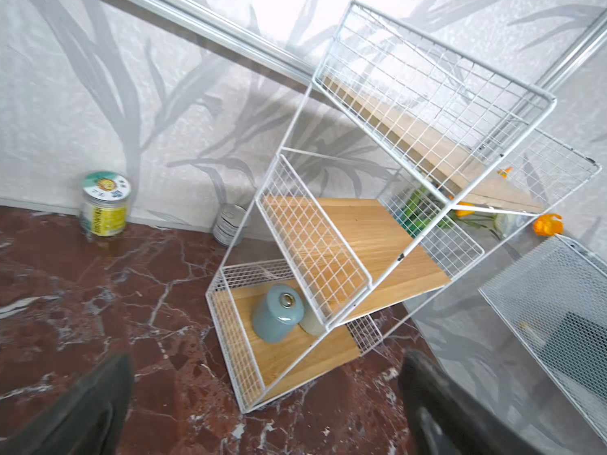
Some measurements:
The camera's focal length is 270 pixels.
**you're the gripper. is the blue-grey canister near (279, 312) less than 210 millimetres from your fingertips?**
no

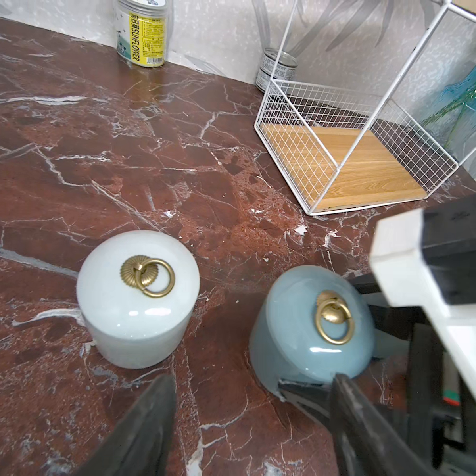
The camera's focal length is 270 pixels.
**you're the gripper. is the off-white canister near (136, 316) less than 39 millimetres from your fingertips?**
no

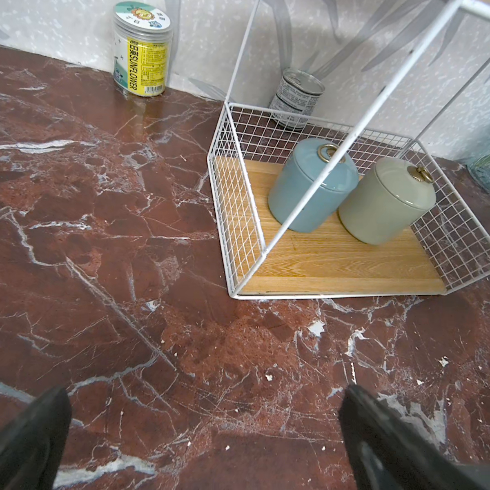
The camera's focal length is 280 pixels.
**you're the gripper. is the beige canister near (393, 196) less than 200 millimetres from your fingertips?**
no

